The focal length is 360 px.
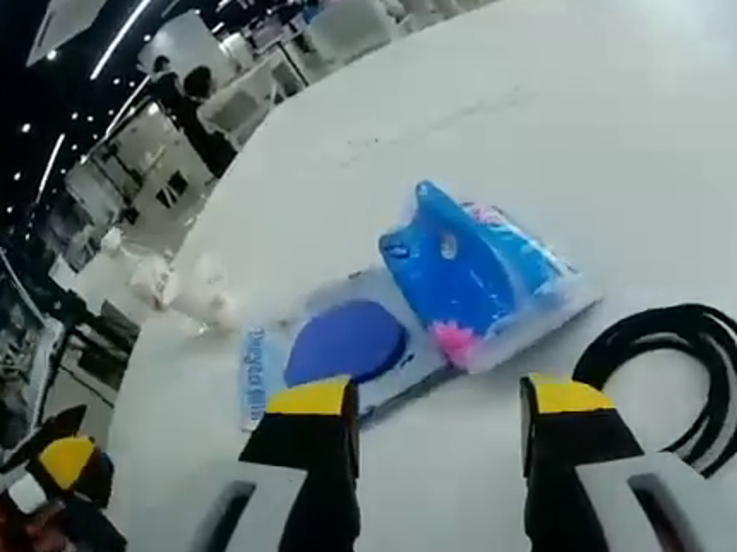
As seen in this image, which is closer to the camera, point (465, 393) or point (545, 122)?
point (465, 393)

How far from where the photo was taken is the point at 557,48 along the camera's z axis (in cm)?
39.4

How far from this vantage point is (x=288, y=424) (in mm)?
90

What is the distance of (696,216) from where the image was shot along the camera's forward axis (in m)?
0.168

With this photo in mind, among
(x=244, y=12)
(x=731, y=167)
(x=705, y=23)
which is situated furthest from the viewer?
(x=244, y=12)

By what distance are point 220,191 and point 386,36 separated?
172.8 centimetres

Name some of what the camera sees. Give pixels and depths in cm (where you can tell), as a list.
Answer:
- cable (688, 371)
- blue packet (473, 271): 20.9 cm
- pouch (336, 347): 28.0 cm

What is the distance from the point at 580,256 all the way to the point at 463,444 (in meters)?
0.145

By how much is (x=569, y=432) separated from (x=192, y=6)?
20.965 ft

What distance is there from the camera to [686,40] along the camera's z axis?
0.253 metres

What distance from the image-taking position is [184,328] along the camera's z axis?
487mm

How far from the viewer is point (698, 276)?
151 millimetres

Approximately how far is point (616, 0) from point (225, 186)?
3.079ft

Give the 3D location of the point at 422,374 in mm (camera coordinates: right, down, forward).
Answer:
(33, 64, 225)

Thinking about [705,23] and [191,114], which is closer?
[705,23]

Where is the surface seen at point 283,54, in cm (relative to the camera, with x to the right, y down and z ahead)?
(-92.6, -210.0, 300.0)

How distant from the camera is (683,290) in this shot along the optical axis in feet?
0.509

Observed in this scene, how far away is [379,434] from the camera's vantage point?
227 mm
